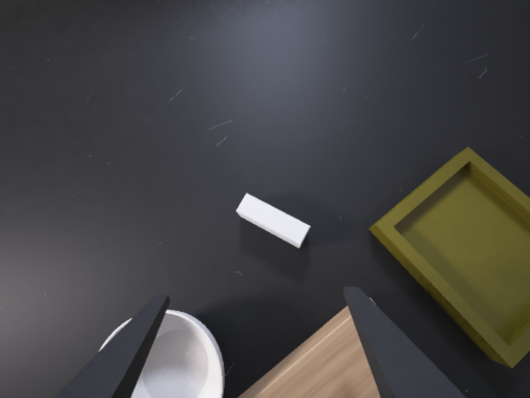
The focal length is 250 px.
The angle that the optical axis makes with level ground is 73 degrees.
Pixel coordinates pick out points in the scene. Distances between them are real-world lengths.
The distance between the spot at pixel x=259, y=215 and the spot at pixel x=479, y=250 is 0.160 metres.
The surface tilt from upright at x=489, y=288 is 90 degrees.
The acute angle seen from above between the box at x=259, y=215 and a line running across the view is 29 degrees.
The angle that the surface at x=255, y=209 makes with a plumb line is 90 degrees.
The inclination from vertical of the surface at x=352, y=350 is 90 degrees.
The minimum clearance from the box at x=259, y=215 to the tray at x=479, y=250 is 0.047 metres.
